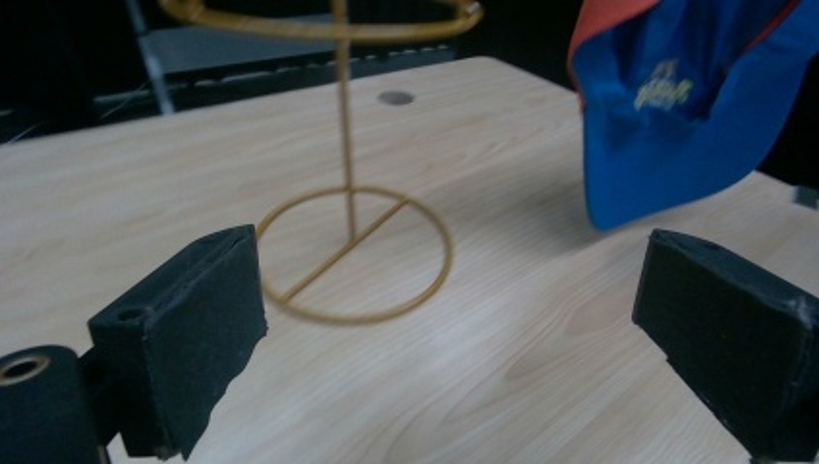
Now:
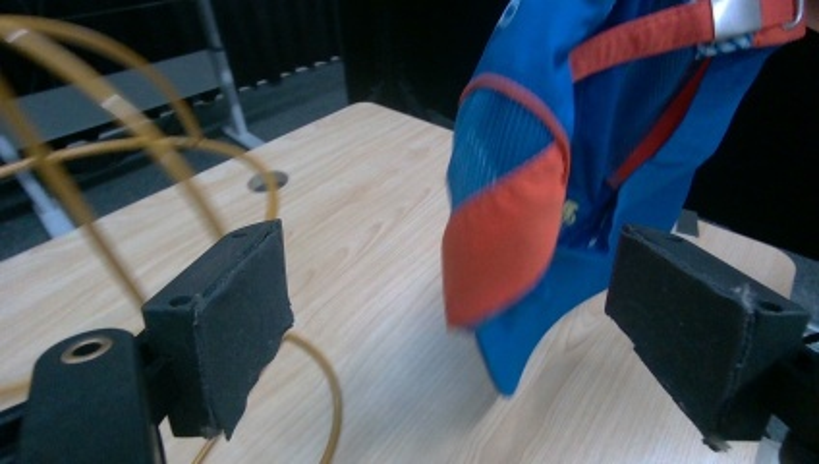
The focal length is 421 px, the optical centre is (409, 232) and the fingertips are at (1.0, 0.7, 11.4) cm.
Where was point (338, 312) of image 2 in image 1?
[455, 194]
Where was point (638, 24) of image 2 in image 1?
out of view
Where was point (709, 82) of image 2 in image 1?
out of view
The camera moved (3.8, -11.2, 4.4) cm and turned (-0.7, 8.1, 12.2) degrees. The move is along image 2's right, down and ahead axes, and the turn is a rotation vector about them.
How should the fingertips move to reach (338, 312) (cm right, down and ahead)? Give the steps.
In image 1: (455, 194)
Lens distortion: small
Corrected for the turn = (455, 194) rotated by (0.7, -8.1, -12.2) degrees = (386, 186)
Disparity in y = 186 - 312 = -126 px
Pixels from centre = 186 - 232 = -46 px
Depth = (focal length × move down - pixels from centre × move ahead) / disparity = (421 × (-11.2) - (-46) × 4.4) / (-126) = (-4715.2 - (-202.4)) / (-126) = -4512.8 / (-126) = 35.8 cm
Right of the camera = (x - centre x) × depth / focal length = (338 - 409) × 35.8 / 421 = -6.0 cm
Down from the camera = (y - centre y) × depth / focal length = (312 - 232) × 35.8 / 421 = 6.8 cm
From the fingertips = (right, down, depth) - fingertips = (-6.0, 6.8, 35.8) - (1.0, 0.7, 11.4) = (-7.0, 6.1, 24.4) cm
Is that point where the fingertips would close? no
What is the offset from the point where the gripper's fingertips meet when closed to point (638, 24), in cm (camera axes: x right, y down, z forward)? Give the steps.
In image 1: out of view, so can't triangulate
Depth ≈ 15.7 cm
Right of the camera ≈ 8.6 cm
Down from the camera ≈ -7.9 cm
From the fingertips = (right, down, depth) - fingertips = (8.6, -7.9, 15.7) - (1.0, 0.7, 11.4) = (7.6, -8.6, 4.3) cm
Is that point where the fingertips would close? no
